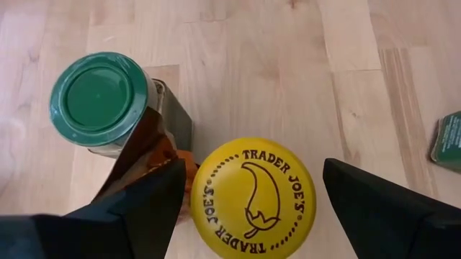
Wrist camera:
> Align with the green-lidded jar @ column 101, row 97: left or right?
Left
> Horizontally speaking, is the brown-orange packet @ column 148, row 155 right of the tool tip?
No
